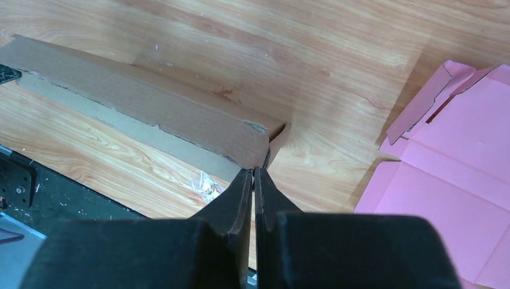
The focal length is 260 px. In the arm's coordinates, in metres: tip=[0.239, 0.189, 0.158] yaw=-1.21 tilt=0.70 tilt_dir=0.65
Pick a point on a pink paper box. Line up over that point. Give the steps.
Pink paper box: at (445, 186)
Going straight down, the gripper lands at: (279, 132)
Gap right in the picture ≈ 0.169 m
Gap up in the picture ≈ -0.049 m
Picture right, in the arm's axes = (cos(yaw), sin(yaw)) = (cos(-1.21), sin(-1.21)) = (0.353, -0.936)
Picture up, in the arm's axes = (-sin(yaw), cos(yaw)) = (0.936, 0.353)
Move = gap right · picture right + gap up · picture up = 0.169 · (0.353, -0.936) + (-0.049) · (0.936, 0.353) = (0.014, -0.175) m
Target = tip + move = (0.239, 0.189) + (0.014, -0.175) = (0.253, 0.014) m
Length of the move = √(0.014² + (-0.175)²) = 0.176 m
Already lined up (within 0.02 m)? 0.176 ≥ 0.02, so no
